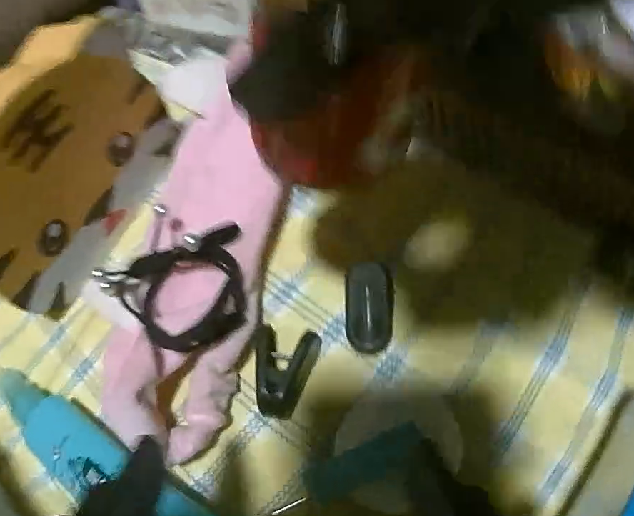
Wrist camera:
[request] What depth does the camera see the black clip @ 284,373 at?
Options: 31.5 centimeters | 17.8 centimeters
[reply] 17.8 centimeters
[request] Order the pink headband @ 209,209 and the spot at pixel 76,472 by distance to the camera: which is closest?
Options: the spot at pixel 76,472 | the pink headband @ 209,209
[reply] the spot at pixel 76,472
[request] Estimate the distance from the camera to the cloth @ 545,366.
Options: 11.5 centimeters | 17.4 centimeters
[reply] 17.4 centimeters
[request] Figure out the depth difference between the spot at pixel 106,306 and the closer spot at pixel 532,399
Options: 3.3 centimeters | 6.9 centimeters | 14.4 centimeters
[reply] 3.3 centimeters
